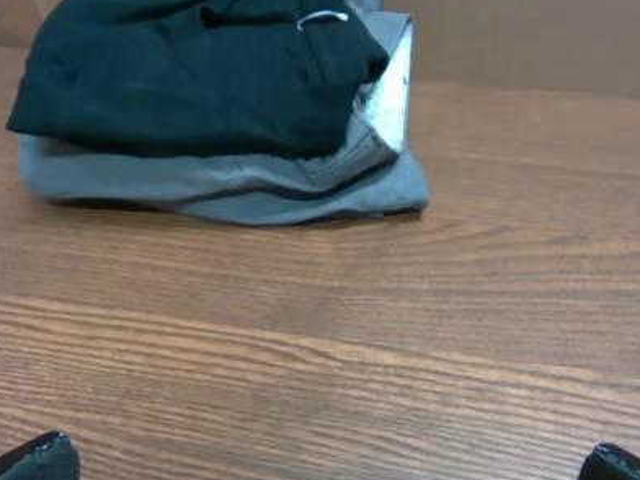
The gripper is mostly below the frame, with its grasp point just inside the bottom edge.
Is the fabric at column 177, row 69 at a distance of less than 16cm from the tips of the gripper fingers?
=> No.
